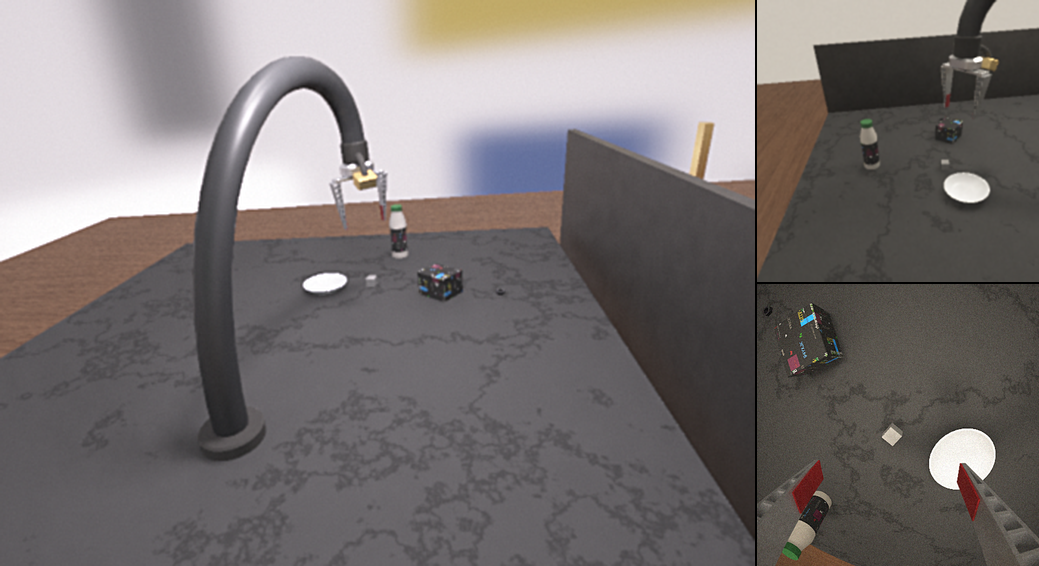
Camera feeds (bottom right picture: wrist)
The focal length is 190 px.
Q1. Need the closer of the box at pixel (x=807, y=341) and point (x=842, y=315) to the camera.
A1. The box at pixel (x=807, y=341)

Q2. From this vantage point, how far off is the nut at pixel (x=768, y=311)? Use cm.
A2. 21.3 centimeters

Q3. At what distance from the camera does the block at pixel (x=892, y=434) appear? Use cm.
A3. 24.8 centimeters

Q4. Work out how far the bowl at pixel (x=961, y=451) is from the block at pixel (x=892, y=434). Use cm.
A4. 10.8 centimeters

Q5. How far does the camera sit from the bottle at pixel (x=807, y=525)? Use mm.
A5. 238 millimeters

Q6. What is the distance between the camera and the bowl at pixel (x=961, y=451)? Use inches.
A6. 10.5 inches

